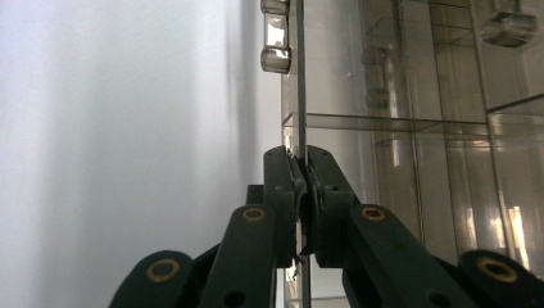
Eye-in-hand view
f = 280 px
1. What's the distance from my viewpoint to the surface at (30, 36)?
0.142 m.
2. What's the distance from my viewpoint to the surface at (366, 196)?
0.164 m.
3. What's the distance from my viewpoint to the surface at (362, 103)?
0.172 m.
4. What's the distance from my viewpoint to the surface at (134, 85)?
0.149 m.
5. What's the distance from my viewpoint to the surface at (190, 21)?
0.161 m.
